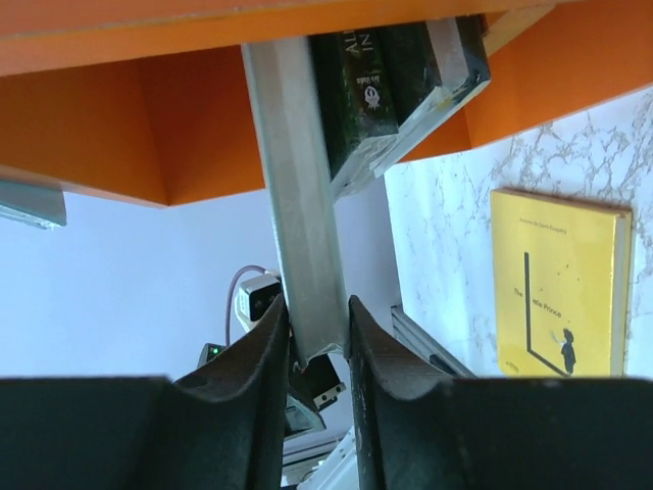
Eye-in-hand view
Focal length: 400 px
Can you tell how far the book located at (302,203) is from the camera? 12.1 cm
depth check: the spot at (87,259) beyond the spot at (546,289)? yes
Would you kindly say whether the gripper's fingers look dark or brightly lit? They look dark.
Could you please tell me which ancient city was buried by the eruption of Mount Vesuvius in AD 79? Pompeii was buried by that eruption, along with nearby towns such as Herculaneum.
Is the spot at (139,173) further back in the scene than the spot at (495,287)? no
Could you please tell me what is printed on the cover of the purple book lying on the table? The book there is actually yellow.
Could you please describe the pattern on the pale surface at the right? Grey, marble-like veins.
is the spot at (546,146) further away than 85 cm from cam no
